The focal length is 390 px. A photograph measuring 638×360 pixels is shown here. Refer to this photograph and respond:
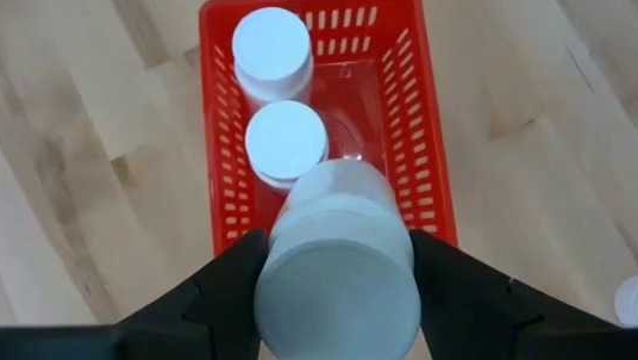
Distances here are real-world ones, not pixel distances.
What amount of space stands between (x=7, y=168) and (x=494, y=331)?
281 mm

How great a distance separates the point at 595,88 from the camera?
10.12 inches

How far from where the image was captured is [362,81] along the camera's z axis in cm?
24.9

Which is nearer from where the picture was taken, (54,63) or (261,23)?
(261,23)

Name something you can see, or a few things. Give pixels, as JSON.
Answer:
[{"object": "red mesh-walled plastic basket", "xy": [413, 74]}]

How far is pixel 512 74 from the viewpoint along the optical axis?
0.839 feet

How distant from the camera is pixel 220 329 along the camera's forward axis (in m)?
0.062

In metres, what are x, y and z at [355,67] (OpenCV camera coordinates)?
(0.023, -0.073, 0.250)

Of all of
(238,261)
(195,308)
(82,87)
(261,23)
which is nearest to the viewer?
(195,308)

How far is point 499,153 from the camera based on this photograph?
0.249m

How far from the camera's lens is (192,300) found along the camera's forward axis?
0.064 m

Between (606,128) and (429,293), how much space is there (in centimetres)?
23.7

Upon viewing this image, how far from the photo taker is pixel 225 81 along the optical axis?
0.208m

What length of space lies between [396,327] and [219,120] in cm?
14.5

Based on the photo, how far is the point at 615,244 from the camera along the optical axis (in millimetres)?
245

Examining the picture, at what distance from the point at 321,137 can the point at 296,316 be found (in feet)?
0.328

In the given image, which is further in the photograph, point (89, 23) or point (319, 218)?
point (89, 23)

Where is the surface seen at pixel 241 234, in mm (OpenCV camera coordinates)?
(-42, 29, 204)
